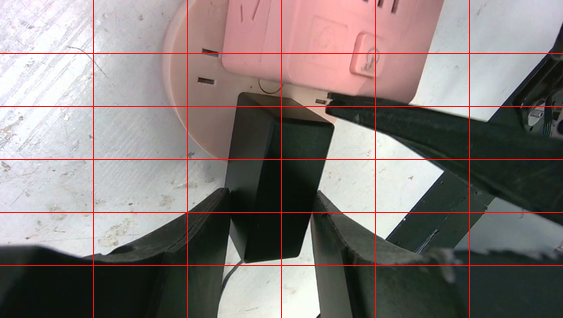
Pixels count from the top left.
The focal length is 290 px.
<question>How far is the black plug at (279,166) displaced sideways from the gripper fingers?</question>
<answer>Right 5 mm</answer>
